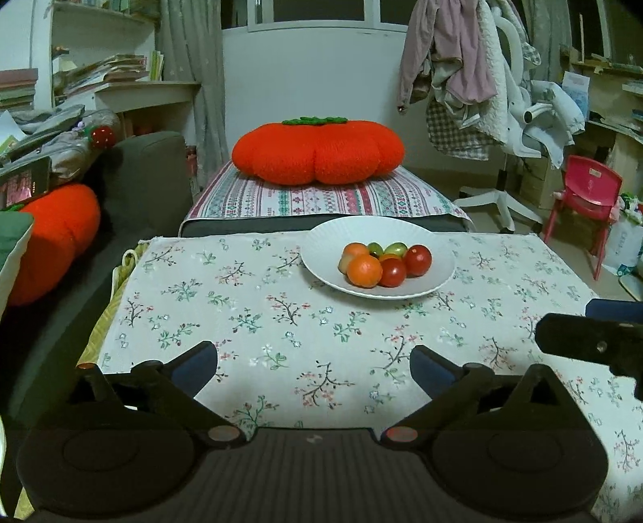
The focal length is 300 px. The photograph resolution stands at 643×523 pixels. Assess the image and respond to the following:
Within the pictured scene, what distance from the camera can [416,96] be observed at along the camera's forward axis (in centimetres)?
115.7

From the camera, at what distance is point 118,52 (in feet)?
3.802

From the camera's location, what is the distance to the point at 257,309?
0.356m

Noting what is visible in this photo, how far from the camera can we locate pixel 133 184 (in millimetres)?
481

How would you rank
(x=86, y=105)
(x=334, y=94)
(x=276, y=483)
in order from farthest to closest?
(x=334, y=94) > (x=86, y=105) > (x=276, y=483)

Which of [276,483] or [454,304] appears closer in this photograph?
[276,483]

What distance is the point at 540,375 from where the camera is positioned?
0.233 feet

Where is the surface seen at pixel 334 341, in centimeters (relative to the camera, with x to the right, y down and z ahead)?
(1.4, 8.6, 31.9)

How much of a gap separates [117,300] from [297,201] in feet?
1.132

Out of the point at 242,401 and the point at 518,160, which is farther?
the point at 518,160

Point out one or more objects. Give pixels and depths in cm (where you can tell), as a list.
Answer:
- plate [440,264]: 39.1 cm
- striped bed cover [323,197]: 54.8 cm
- red tomato [392,272]: 36.6 cm
- big red pumpkin cushion [319,153]: 51.2 cm
- flowery tablecloth [282,323]: 33.7 cm
- small red chair [586,201]

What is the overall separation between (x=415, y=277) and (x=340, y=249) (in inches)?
4.75

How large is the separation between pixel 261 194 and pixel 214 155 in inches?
57.16

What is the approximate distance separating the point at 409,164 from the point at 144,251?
1.885 metres

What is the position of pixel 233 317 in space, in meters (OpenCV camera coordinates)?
(-0.105, 0.066, 0.344)

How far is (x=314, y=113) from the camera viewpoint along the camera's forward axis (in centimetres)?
180.4

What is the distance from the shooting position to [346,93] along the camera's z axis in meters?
1.724

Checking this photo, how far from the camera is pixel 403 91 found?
1106 millimetres
